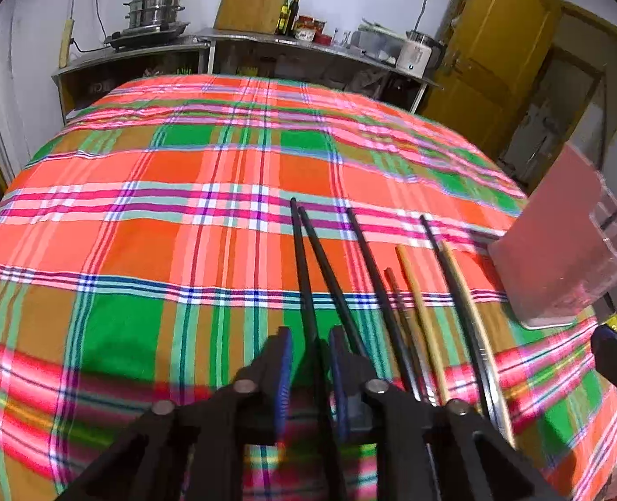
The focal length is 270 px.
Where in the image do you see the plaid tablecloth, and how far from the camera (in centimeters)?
(137, 226), 14.3 centimeters

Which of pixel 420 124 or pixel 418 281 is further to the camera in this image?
pixel 420 124

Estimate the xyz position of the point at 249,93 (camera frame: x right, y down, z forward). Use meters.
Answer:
(-0.089, -0.238, 0.351)

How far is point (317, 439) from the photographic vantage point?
0.323 feet

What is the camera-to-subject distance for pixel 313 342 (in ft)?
0.421

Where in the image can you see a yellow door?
[492, 52]

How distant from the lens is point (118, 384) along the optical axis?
0.292 ft

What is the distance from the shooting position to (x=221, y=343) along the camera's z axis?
117 mm

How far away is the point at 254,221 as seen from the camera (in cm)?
16.9

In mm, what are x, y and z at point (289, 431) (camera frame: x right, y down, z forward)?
(-9, 79, 99)

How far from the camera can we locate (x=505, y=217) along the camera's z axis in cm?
28.5

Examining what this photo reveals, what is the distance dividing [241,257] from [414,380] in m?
0.118

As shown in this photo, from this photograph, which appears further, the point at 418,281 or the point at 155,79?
the point at 155,79

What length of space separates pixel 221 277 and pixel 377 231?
0.378 feet

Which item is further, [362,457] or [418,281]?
[418,281]

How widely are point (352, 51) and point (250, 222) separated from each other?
1.381 meters

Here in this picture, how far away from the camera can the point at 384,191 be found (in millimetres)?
229

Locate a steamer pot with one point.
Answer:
(155, 8)

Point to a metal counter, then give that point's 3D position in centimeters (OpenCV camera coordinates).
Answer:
(254, 37), at (-21.5, -87.4, 82.8)

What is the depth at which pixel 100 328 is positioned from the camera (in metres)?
0.101

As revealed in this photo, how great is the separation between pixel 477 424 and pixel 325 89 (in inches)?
20.39
